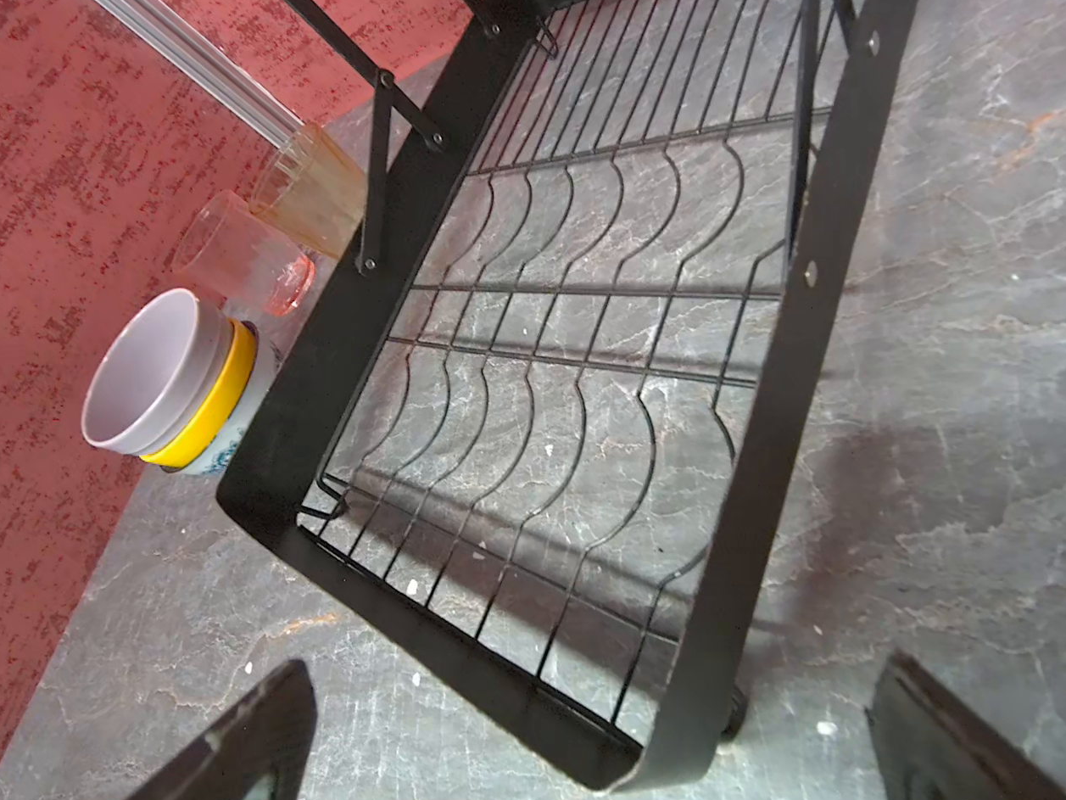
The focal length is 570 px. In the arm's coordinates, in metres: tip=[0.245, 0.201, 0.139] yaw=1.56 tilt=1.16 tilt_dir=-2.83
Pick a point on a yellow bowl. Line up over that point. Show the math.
Yellow bowl: at (191, 442)
Going straight down, the gripper lands at: (814, 732)
Gap right in the picture ≈ -0.354 m
Gap up in the picture ≈ 0.168 m
Picture right, in the arm's axes = (cos(yaw), sin(yaw)) = (cos(1.56), sin(1.56)) = (0.011, 1.000)
Picture up, in the arm's axes = (-sin(yaw), cos(yaw)) = (-1.000, 0.011)
Move = gap right × picture right + gap up × picture up = -0.354 × (0.011, 1.000) + 0.168 × (-1.000, 0.011) = (-0.172, -0.352) m
New position = tip + move = (0.245, 0.201) + (-0.172, -0.352) = (0.073, -0.151) m
Distance to move = √((-0.172)² + (-0.352)²) = 0.392 m
Already lined up (within 0.02 m)? 0.392 ≥ 0.02, so no
